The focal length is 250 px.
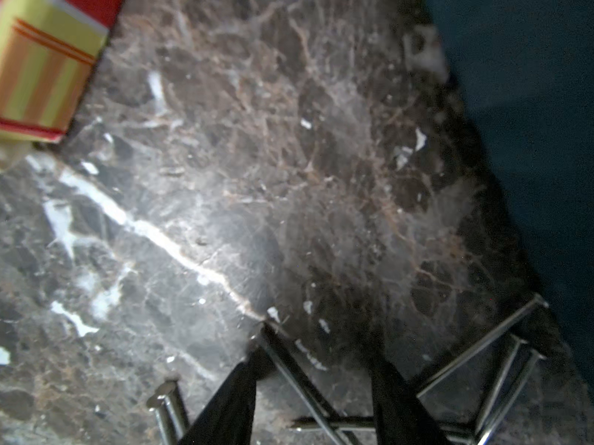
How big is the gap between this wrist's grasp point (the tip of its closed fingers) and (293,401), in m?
0.018

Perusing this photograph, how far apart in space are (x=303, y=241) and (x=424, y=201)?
0.042m

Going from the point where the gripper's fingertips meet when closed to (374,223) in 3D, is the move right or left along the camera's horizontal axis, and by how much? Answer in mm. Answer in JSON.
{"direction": "right", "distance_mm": 20}

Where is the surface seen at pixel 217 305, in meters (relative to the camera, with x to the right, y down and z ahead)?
(-0.029, 0.029, 0.093)

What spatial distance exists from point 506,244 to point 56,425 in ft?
0.631

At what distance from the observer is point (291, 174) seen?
0.081 m

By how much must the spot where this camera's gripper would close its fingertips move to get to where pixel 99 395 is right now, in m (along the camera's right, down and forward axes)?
(-0.088, 0.014, 0.012)

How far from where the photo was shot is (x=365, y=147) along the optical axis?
0.077 metres

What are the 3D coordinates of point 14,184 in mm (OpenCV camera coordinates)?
(-94, -12, 89)

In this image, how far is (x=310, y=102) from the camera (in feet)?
0.249

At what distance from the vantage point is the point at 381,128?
76 millimetres

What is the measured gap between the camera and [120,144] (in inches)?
3.27

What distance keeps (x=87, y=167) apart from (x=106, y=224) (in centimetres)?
1.8

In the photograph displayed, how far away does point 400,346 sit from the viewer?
0.092m

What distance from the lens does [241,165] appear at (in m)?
0.082

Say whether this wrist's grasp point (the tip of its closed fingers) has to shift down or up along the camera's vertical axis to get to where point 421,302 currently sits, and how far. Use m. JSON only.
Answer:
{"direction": "up", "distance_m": 0.026}

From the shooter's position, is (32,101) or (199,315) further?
(199,315)

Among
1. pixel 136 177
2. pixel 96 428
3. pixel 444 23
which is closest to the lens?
pixel 444 23

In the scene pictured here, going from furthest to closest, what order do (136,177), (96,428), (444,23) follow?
(96,428) > (136,177) > (444,23)

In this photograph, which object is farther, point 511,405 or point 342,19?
point 511,405

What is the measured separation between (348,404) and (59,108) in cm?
13.6

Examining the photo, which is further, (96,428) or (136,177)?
(96,428)

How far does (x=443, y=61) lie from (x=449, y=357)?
95 millimetres

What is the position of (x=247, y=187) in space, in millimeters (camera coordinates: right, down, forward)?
(-16, -11, 83)

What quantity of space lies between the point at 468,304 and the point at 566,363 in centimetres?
4.7

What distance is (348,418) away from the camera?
0.330ft

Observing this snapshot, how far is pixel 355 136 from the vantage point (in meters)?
0.077
